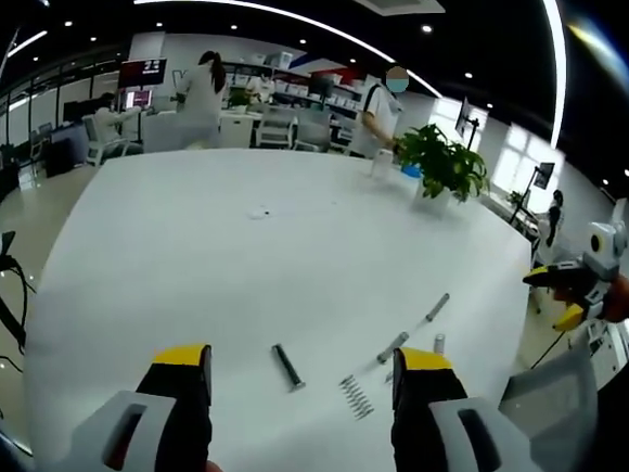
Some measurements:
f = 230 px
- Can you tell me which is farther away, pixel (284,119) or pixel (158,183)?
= pixel (284,119)
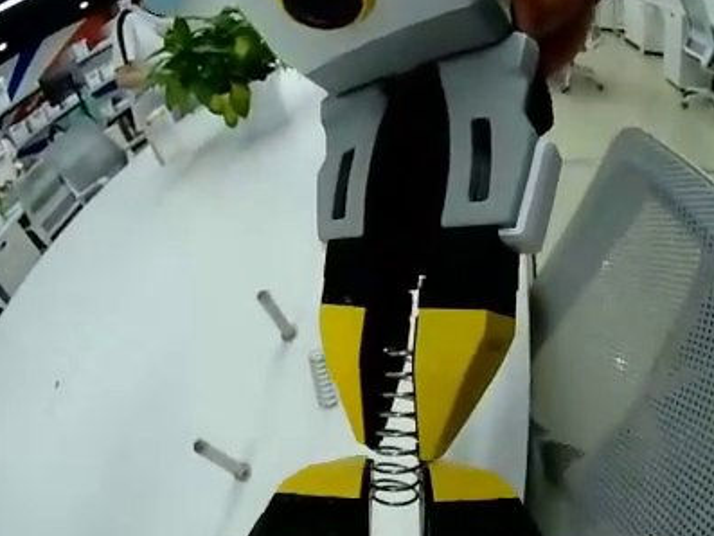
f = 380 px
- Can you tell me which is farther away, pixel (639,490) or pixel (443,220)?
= pixel (639,490)
